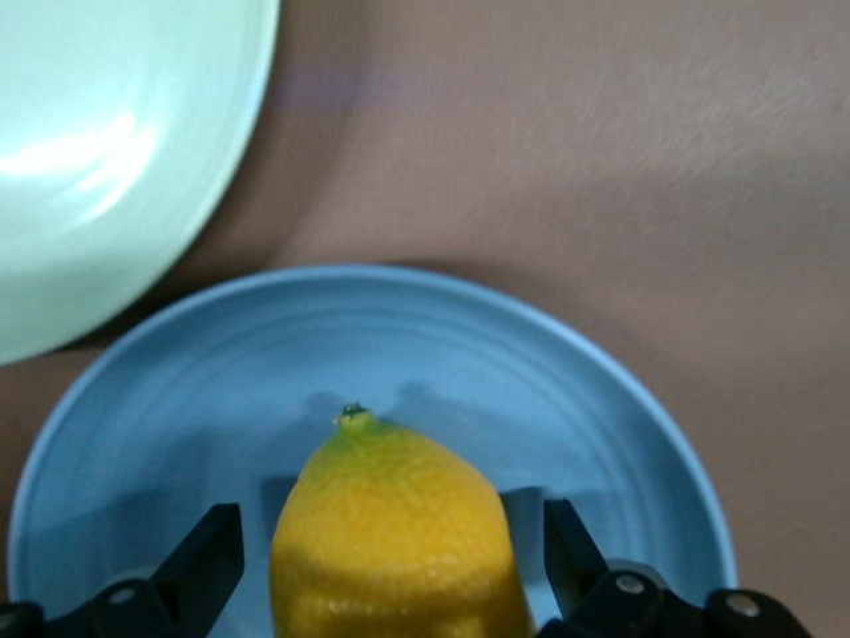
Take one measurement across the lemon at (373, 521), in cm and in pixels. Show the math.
Actual size ≈ 5.2 cm
Edge pixels: (279, 521), (505, 521)
Size in the image = 505 − 279 = 226 px
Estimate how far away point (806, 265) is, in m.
0.14
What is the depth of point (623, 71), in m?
0.13
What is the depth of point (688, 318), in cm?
14.1
